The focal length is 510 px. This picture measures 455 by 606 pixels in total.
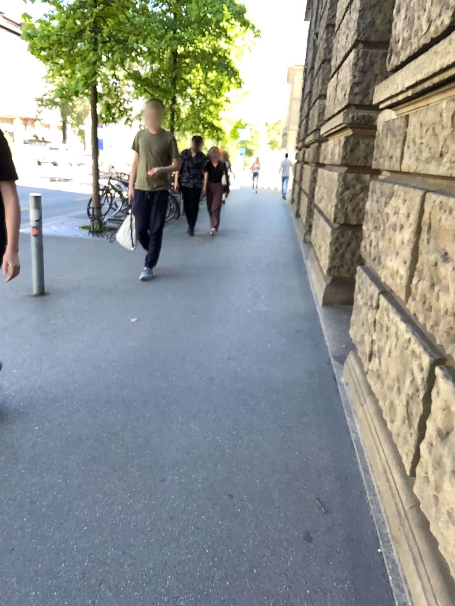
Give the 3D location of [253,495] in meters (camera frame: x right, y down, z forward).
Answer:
(0.10, 0.81, 2.12)

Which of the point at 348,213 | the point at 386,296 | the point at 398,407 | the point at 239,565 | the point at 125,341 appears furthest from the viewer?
the point at 348,213

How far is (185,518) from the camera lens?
197 cm

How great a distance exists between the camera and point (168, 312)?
4516 millimetres

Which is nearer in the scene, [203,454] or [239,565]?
[239,565]

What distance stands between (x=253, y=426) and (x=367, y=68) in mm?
3118

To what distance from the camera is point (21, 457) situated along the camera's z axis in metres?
2.30

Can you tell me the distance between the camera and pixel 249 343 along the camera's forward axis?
383 centimetres

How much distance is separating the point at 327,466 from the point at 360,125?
308 cm

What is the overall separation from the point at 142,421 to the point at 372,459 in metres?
1.15

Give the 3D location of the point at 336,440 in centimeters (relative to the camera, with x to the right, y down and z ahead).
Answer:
(54, 70, 256)

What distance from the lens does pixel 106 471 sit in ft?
7.29

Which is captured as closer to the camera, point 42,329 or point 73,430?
point 73,430

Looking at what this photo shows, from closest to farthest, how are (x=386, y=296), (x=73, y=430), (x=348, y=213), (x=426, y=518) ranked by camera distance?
(x=426, y=518), (x=386, y=296), (x=73, y=430), (x=348, y=213)

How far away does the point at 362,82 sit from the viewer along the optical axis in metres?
4.28

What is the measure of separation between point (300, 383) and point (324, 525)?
50.2 inches

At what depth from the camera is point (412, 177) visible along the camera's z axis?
6.82 feet

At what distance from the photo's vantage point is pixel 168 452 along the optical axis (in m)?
2.39

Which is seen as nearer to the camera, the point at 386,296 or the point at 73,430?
the point at 386,296

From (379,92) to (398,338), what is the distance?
130cm

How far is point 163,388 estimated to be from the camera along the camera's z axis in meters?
3.04

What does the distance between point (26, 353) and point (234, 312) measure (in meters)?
1.83

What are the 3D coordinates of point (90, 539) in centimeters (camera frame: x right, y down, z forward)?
(-50, 85, 183)
